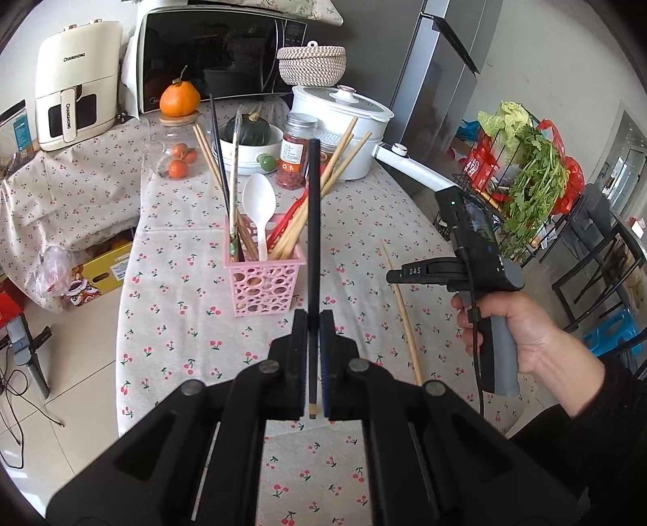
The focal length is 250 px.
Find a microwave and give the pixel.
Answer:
[218, 53]

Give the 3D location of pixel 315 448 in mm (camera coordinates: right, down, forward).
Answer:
(3, 193, 192)

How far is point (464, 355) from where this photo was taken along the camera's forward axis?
29.1cm

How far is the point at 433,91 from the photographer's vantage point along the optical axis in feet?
1.99

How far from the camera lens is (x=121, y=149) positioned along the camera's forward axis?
1.375ft

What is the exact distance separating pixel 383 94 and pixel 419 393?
2.584 feet

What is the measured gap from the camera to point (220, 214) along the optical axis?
0.39 metres

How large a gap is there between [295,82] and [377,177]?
31.5 centimetres

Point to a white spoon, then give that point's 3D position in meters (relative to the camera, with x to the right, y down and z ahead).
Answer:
(260, 202), at (-0.055, -0.054, 0.253)

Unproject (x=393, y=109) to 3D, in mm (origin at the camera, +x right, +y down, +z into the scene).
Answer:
(242, -433, 627)

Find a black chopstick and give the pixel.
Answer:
[313,227]

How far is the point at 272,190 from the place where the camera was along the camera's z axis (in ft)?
0.82

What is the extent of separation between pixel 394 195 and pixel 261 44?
522mm

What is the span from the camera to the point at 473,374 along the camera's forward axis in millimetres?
268

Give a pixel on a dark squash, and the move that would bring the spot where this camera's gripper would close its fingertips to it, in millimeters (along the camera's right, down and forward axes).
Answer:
[253,140], offset (-117, -261, 316)

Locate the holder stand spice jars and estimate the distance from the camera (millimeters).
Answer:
(297, 150), 422 millimeters

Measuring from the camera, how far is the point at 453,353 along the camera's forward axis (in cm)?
29.4

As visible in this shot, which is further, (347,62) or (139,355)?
(347,62)

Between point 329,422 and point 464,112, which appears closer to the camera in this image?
point 329,422

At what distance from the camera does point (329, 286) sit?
1.125ft

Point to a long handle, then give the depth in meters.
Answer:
(419, 170), 0.471 meters

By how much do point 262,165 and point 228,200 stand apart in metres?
0.21
